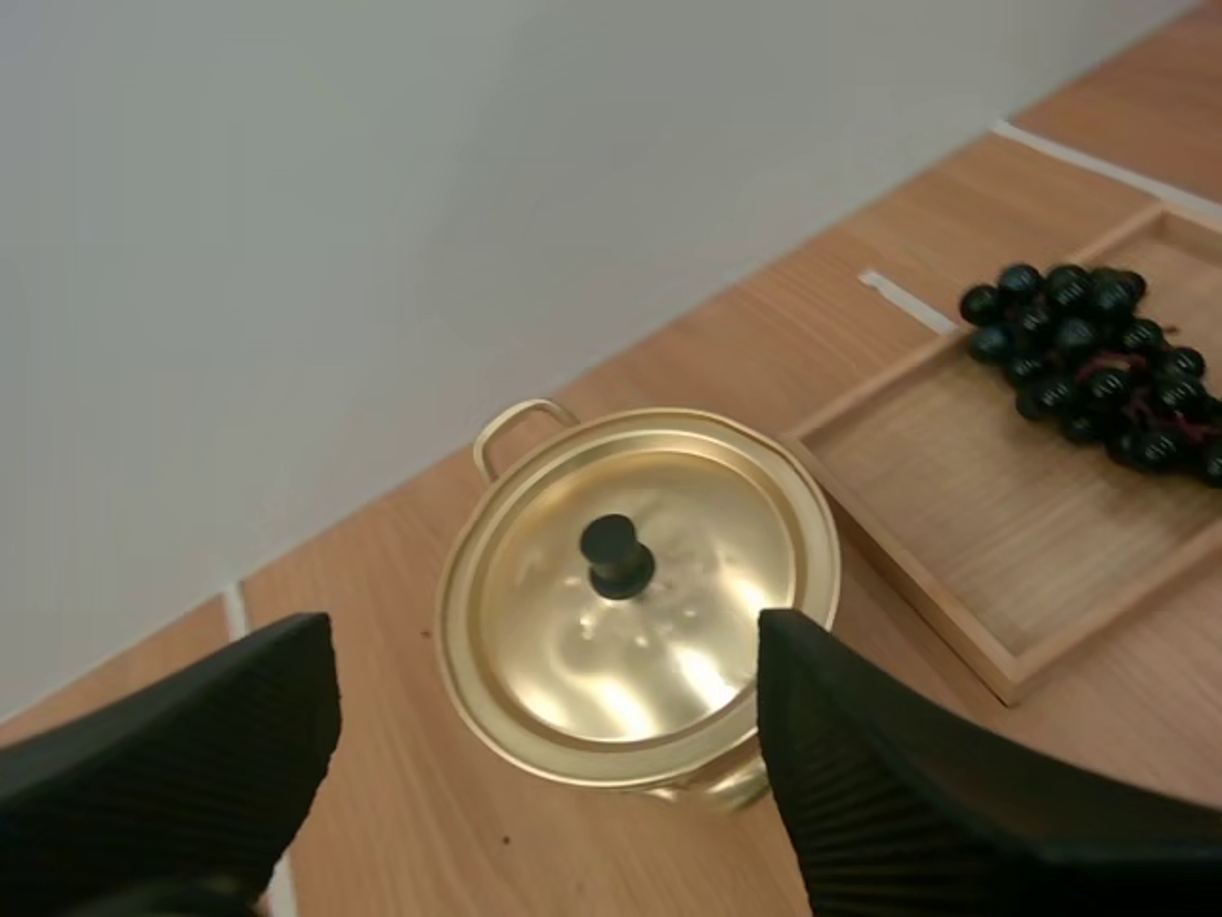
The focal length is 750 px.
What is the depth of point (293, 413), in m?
0.414
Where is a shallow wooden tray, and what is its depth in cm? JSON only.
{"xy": [1024, 543], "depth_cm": 32.9}
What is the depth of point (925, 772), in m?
0.067
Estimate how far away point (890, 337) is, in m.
0.436
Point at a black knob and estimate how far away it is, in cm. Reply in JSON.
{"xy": [621, 562], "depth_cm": 27.7}
